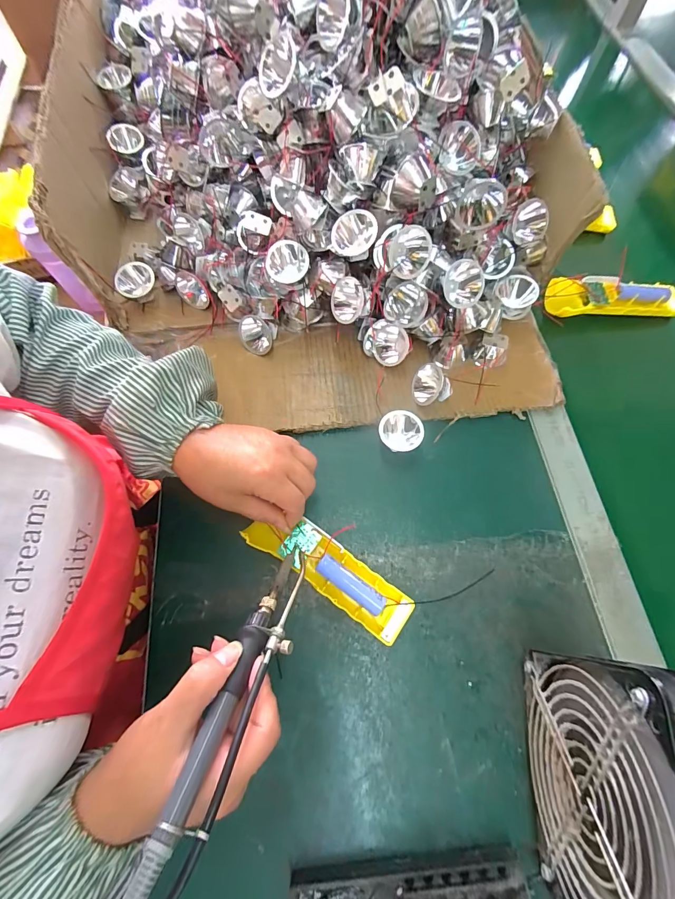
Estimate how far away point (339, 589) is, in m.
0.31
